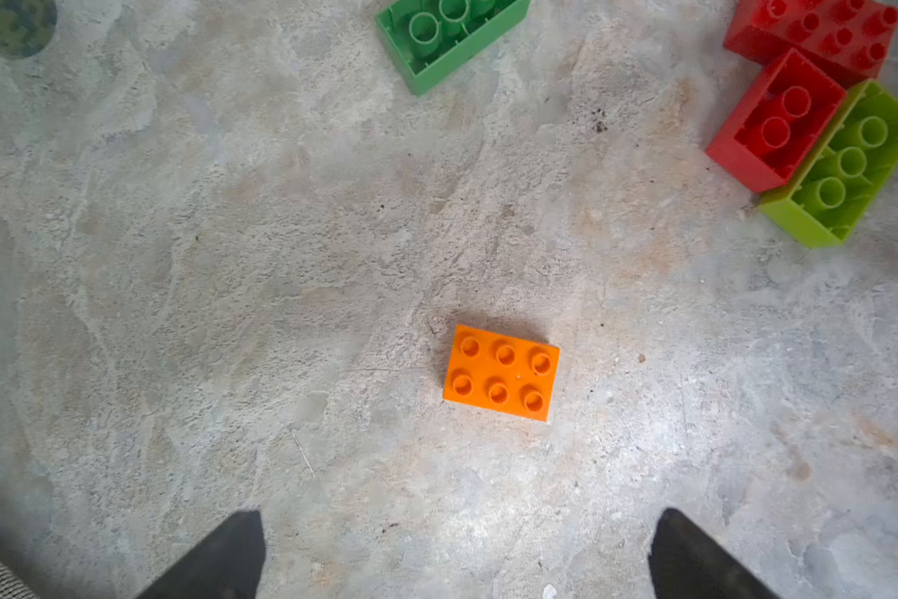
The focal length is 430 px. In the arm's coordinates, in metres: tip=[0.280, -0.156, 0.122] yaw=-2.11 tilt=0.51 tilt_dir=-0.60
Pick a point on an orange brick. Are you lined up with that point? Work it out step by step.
Orange brick: pixel (502, 369)
Going straight down, the gripper lands at: (450, 402)
Offset right in the picture ≈ 0.022 m
Offset up in the picture ≈ 0.017 m
Picture right, in the arm's axes = (cos(yaw), sin(yaw)) = (cos(-2.11), sin(-2.11)) = (-0.513, -0.858)
Picture up, in the arm's axes = (-sin(yaw), cos(yaw)) = (0.858, -0.513)
Move = offset right * picture right + offset up * picture up = 0.022 * (-0.513, -0.858) + 0.017 * (0.858, -0.513) = (0.003, -0.028) m
New position = tip + move = (0.280, -0.156) + (0.003, -0.028) = (0.283, -0.184) m
Distance to move = sqrt(0.003^2 + (-0.028)^2) = 0.028 m
Lined up (within 0.02 m)? 0.028 >= 0.02, so no
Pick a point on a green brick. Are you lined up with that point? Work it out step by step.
Green brick: pixel (450, 16)
Going straight down, the gripper lands at: (450, 402)
Offset right in the picture ≈ 0.000 m
Offset up in the picture ≈ 0.165 m
Picture right, in the arm's axes = (cos(yaw), sin(yaw)) = (cos(-2.11), sin(-2.11)) = (-0.513, -0.858)
Picture up, in the arm's axes = (-sin(yaw), cos(yaw)) = (0.858, -0.513)
Move = offset right * picture right + offset up * picture up = 0.000 * (-0.513, -0.858) + 0.165 * (0.858, -0.513) = (0.142, -0.085) m
New position = tip + move = (0.280, -0.156) + (0.142, -0.085) = (0.422, -0.241) m
Distance to move = sqrt(0.142^2 + (-0.085)^2) = 0.165 m
Lined up (within 0.02 m)? 0.165 >= 0.02, so no
